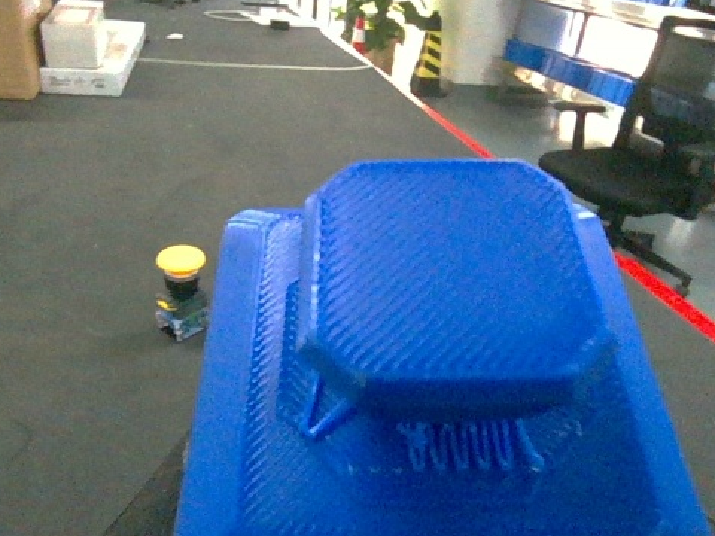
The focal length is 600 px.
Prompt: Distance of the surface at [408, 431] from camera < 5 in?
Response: Yes

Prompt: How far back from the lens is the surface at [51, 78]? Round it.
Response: 43 in

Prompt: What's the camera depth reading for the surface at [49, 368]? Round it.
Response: 19 in

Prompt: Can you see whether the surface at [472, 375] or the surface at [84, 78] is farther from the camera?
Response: The surface at [84, 78]

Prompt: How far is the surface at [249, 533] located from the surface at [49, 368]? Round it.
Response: 19 in

